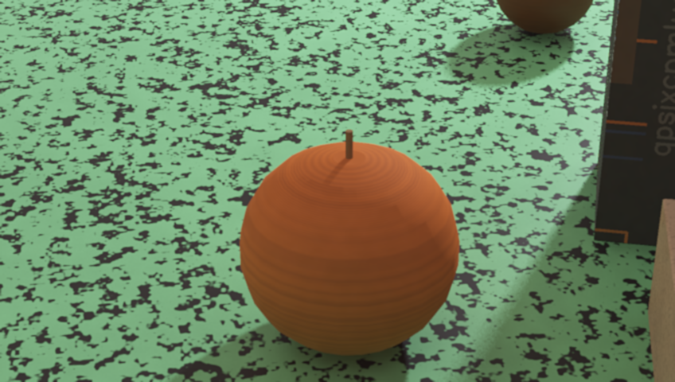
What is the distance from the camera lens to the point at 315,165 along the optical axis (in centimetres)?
44.6

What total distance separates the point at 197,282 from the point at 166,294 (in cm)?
1.4

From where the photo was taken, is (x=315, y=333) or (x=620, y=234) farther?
(x=620, y=234)

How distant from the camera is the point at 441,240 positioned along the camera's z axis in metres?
0.442

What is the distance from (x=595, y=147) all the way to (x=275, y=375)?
22.3 cm

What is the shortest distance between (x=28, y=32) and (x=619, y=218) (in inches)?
14.50

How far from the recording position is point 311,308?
43.4 centimetres

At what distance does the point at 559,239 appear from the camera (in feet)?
1.765

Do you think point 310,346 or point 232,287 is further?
point 232,287

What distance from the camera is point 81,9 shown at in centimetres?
76.6

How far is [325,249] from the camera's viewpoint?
16.85 inches

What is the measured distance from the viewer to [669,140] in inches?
20.03

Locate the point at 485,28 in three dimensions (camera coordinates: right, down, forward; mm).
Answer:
(83, -92, 738)

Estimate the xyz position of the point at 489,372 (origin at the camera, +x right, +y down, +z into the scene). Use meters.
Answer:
(0.053, 0.064, 0.460)

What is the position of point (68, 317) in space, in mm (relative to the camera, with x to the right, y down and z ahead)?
(-101, 47, 491)

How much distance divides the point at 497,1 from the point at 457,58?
0.045 metres

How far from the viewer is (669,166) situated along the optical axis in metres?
0.514

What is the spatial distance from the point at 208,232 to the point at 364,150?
115 millimetres

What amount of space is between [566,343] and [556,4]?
0.273 m

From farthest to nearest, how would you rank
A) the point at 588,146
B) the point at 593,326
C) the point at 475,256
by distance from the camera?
the point at 588,146 > the point at 475,256 > the point at 593,326

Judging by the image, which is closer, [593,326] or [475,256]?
[593,326]

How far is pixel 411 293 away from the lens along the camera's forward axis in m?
0.436

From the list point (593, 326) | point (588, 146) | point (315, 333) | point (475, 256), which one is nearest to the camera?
point (315, 333)
